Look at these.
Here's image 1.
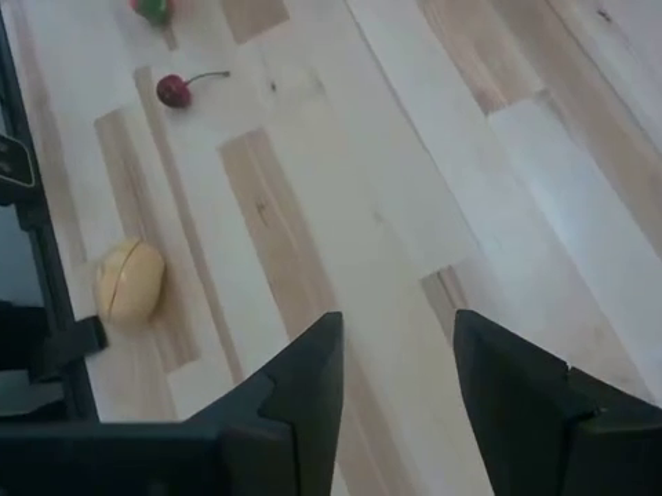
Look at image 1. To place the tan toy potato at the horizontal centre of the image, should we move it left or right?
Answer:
right
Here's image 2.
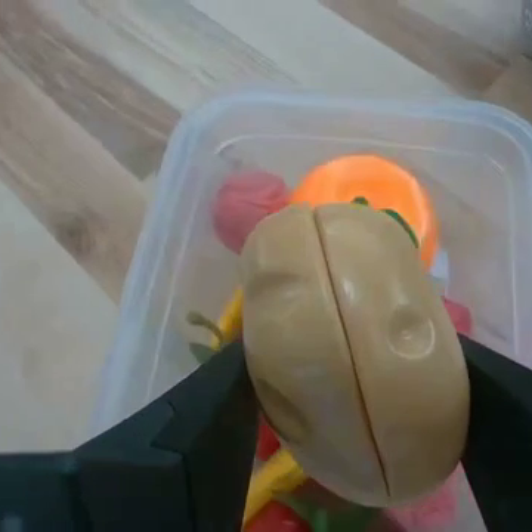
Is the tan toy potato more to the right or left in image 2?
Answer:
right
